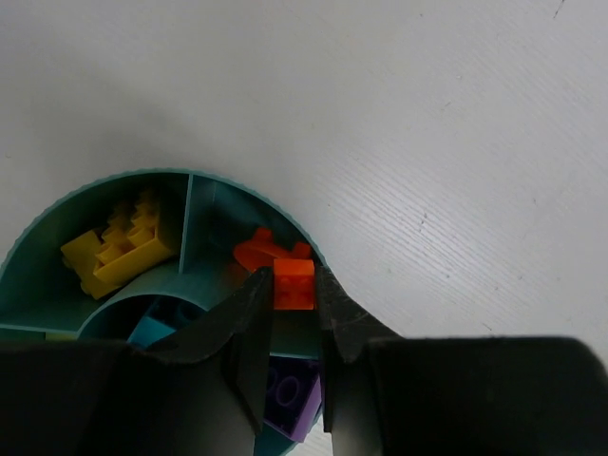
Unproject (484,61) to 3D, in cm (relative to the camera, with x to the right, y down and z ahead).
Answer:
(11.9, -11.6, 24.8)

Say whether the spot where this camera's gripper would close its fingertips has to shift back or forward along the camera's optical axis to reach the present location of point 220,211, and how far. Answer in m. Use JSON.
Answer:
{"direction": "forward", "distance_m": 0.077}

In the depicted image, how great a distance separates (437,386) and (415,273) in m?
0.243

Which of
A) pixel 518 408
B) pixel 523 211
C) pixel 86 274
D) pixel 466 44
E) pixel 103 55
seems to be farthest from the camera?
pixel 523 211

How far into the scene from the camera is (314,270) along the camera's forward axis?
138mm

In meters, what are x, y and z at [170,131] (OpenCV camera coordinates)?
(-0.086, -0.064, 0.234)

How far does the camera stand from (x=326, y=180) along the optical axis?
248mm

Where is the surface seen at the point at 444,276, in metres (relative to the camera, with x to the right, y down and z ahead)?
(0.099, 0.031, 0.266)

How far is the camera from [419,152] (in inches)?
9.92

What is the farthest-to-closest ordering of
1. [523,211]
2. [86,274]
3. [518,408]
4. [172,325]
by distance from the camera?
[523,211], [86,274], [172,325], [518,408]

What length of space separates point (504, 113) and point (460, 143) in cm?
3.8

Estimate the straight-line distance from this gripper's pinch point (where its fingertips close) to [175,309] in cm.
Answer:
5.5

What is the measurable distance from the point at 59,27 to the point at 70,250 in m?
0.140

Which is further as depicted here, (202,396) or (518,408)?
(202,396)

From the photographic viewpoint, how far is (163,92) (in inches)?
9.07

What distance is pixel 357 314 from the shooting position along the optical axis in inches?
3.64

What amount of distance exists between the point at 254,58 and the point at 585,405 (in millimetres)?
245

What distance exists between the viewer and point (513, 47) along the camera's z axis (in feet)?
0.815

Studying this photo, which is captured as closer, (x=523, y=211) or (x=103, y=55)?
(x=103, y=55)

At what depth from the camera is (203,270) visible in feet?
0.559

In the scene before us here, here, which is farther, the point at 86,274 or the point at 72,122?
the point at 72,122

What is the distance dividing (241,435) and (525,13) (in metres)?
0.299

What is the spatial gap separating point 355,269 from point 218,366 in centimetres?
19.5

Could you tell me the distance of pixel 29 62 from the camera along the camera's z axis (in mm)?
221

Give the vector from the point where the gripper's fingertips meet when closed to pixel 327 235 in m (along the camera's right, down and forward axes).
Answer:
(0.020, -0.015, 0.104)

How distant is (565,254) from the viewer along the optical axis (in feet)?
0.898

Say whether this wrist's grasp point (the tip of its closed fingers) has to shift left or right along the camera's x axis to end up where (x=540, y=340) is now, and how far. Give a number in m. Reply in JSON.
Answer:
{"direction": "right", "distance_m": 0.027}
